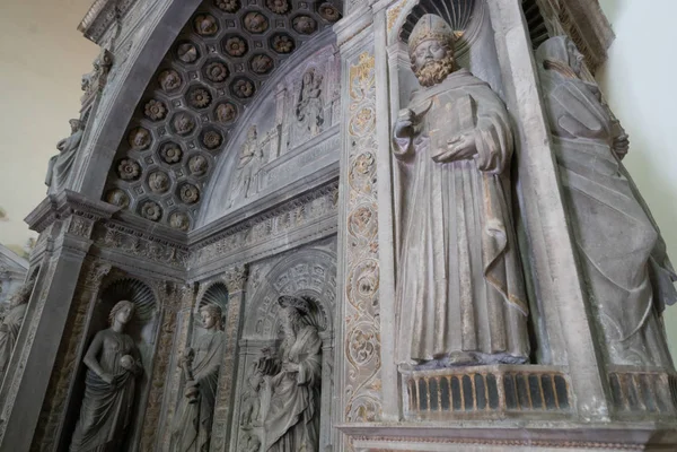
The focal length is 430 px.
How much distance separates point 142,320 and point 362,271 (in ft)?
15.5

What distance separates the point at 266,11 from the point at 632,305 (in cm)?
566

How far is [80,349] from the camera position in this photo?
5.24 meters

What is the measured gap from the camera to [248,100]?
6.71 metres

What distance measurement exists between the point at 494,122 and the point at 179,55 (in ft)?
17.9

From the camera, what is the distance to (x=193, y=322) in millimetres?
6059

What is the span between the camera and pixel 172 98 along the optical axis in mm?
6375

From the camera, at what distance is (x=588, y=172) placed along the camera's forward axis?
193 cm

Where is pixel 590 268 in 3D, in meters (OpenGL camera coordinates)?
(1.03, -0.17, -1.75)

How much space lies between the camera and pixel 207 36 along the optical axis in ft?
19.8

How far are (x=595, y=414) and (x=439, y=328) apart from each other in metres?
0.62

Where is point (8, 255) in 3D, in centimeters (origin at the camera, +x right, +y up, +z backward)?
(-707, -64, -916)

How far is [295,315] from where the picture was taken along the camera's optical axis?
450 cm

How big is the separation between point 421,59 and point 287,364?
9.93 ft

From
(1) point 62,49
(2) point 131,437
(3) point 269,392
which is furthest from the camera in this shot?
(1) point 62,49

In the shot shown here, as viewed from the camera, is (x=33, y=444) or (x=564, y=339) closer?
(x=564, y=339)

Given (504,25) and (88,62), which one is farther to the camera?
(88,62)

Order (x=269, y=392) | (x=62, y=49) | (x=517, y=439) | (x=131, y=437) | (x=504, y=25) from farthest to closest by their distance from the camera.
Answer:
(x=62, y=49)
(x=131, y=437)
(x=269, y=392)
(x=504, y=25)
(x=517, y=439)

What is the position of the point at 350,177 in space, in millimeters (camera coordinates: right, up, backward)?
(81, 327, -2920)

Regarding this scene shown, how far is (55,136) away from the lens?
1058 cm

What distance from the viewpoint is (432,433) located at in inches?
70.3

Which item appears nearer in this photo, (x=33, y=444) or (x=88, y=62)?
(x=33, y=444)

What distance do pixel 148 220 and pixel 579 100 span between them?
226 inches
